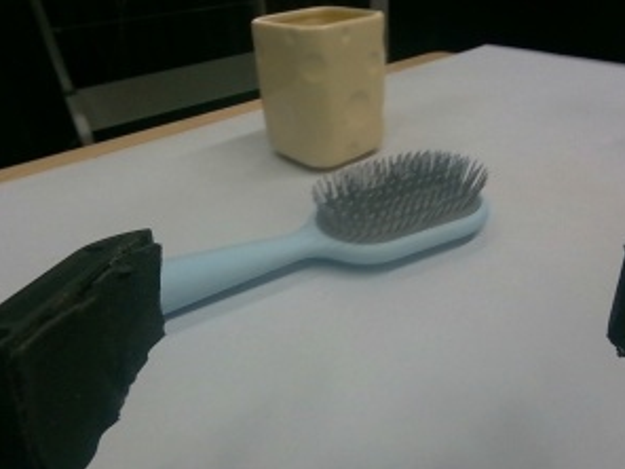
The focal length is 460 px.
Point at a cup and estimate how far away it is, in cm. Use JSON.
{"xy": [317, 43], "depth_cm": 31.7}
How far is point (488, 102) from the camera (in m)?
0.503
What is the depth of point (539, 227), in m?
0.295
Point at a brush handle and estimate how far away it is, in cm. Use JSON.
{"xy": [203, 273], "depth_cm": 23.9}
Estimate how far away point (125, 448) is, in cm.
17.9
